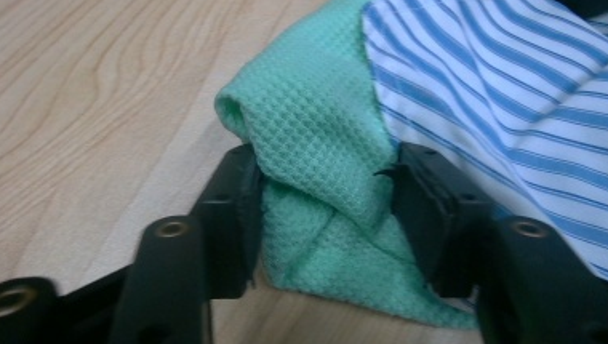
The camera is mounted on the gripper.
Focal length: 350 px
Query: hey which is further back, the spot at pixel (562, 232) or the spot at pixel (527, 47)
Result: spot at pixel (527, 47)
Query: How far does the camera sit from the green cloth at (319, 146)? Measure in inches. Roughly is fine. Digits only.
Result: 4
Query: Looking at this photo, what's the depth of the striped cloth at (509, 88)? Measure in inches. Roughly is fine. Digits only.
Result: 4
